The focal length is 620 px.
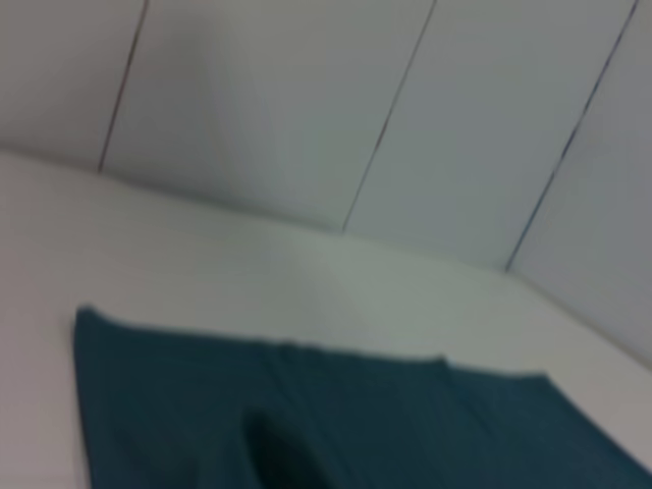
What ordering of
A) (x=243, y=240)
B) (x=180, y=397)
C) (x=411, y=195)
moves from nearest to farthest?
1. (x=180, y=397)
2. (x=243, y=240)
3. (x=411, y=195)

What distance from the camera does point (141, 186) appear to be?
2.922ft

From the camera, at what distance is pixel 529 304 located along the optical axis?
1064mm

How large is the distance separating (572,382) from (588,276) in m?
0.369

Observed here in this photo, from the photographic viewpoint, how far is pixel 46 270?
1.819 ft

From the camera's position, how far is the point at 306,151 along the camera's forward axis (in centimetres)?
96.6

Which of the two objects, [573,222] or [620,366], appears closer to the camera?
[620,366]

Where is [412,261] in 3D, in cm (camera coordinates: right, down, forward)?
(15.7, 2.2, 104.8)

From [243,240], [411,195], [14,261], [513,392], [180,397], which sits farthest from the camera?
[411,195]

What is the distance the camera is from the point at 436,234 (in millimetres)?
1135

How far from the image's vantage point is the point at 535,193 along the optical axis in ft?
3.916

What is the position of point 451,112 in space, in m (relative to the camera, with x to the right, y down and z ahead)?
(0.221, -0.227, 1.040)

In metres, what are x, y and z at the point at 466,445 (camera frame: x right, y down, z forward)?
(0.125, 0.168, 0.531)

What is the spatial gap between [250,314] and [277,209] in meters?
0.388

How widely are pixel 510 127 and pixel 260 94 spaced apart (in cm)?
46.9

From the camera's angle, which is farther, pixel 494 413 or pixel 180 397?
pixel 494 413

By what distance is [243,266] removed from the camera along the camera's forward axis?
737mm

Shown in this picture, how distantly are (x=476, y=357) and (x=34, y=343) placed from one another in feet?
1.611

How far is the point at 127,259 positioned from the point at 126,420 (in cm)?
26.7

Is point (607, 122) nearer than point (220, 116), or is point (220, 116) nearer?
point (220, 116)

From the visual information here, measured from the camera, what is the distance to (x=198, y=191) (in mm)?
931

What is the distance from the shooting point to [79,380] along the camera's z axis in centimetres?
42.3

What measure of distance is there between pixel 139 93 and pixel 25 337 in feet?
1.616
